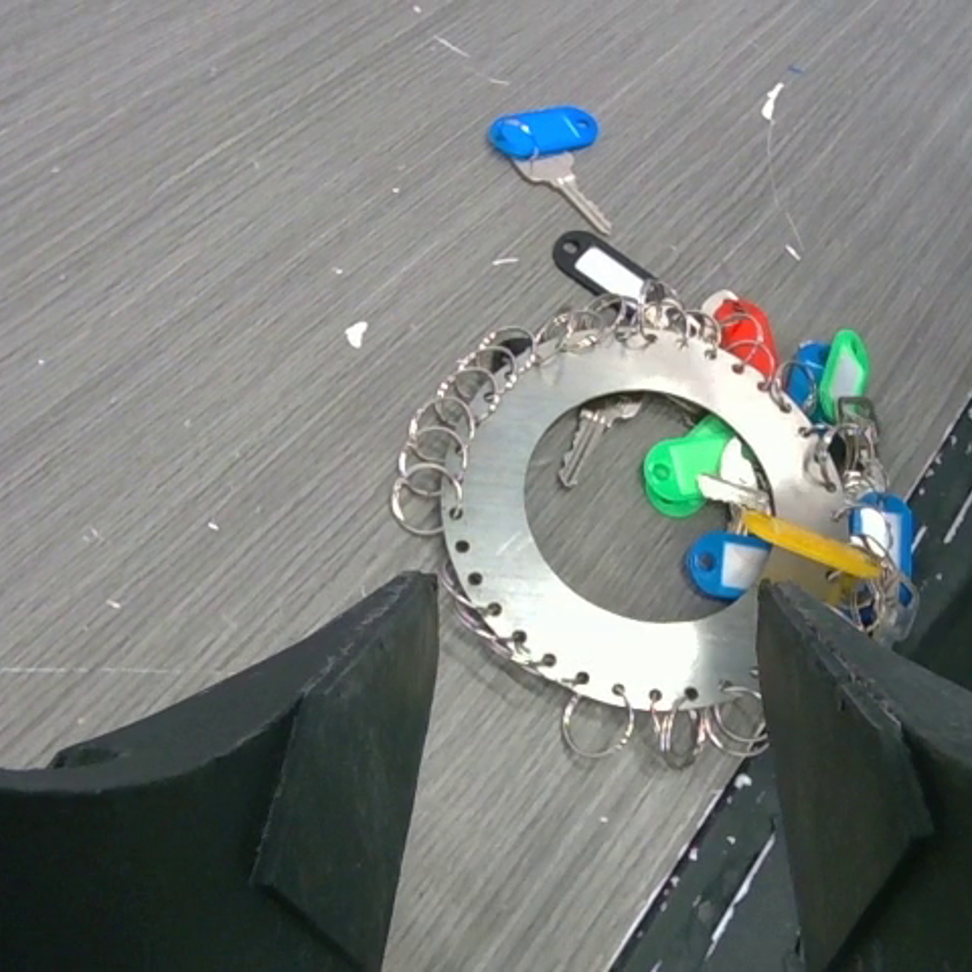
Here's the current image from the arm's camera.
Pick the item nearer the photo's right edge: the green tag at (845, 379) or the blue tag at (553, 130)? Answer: the green tag
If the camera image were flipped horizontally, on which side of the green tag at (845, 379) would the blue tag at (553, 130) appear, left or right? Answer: right
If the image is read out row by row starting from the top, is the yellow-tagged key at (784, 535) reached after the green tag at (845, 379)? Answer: yes
